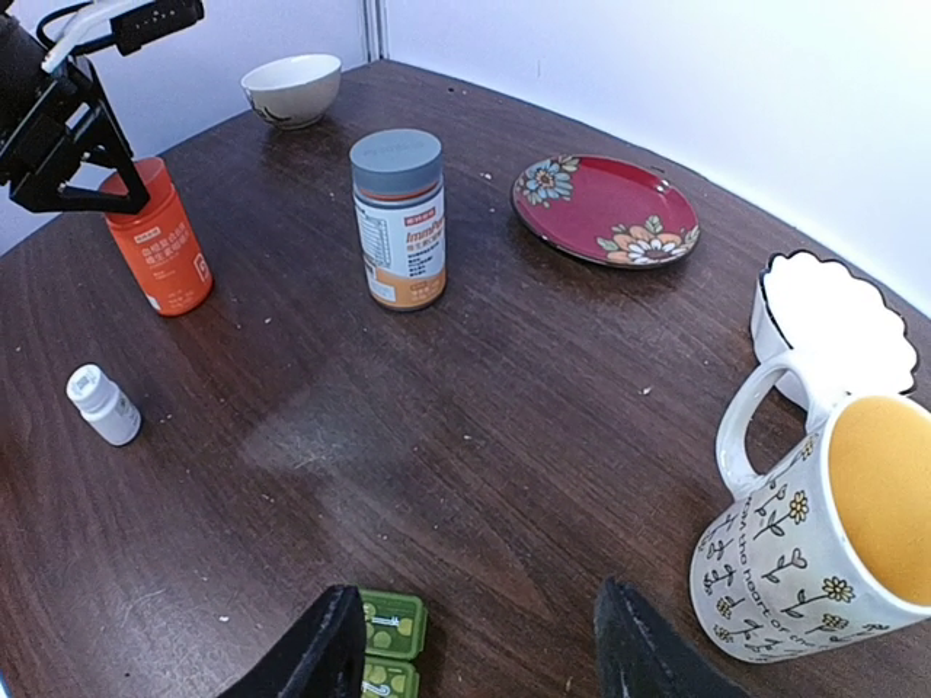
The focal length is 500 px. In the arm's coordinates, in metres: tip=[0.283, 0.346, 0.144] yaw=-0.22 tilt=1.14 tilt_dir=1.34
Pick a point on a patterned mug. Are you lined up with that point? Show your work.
Patterned mug: pixel (812, 566)
Spot straight below the gripper: (474, 661)
Error right in the picture ~ 0.108 m
Error up in the picture ~ 0.007 m
Picture right, in the arm's axes = (cos(yaw), sin(yaw)) = (cos(-0.22), sin(-0.22)) = (0.976, -0.218)
Picture up, in the arm's axes = (-sin(yaw), cos(yaw)) = (0.218, 0.976)
Move = error right * picture right + error up * picture up = 0.108 * (0.976, -0.218) + 0.007 * (0.218, 0.976) = (0.107, -0.017) m
Target = tip + move = (0.283, 0.346) + (0.107, -0.017) = (0.390, 0.329) m
Length of the move = sqrt(0.107**2 + (-0.017)**2) = 0.108 m
Lined up (within 0.02 m)? 0.108 >= 0.02, so no
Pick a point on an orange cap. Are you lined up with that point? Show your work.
Orange cap: pixel (150, 167)
Spot straight below the gripper: (474, 661)
Error right in the picture ~ -0.208 m
Error up in the picture ~ 0.238 m
Picture right, in the arm's axes = (cos(yaw), sin(yaw)) = (cos(-0.22), sin(-0.22)) = (0.976, -0.218)
Picture up, in the arm's axes = (-sin(yaw), cos(yaw)) = (0.218, 0.976)
Move = error right * picture right + error up * picture up = -0.208 * (0.976, -0.218) + 0.238 * (0.218, 0.976) = (-0.151, 0.278) m
Target = tip + move = (0.283, 0.346) + (-0.151, 0.278) = (0.132, 0.624) m
Length of the move = sqrt((-0.151)**2 + 0.278**2) = 0.316 m
Lined up (within 0.02 m)? 0.316 >= 0.02, so no
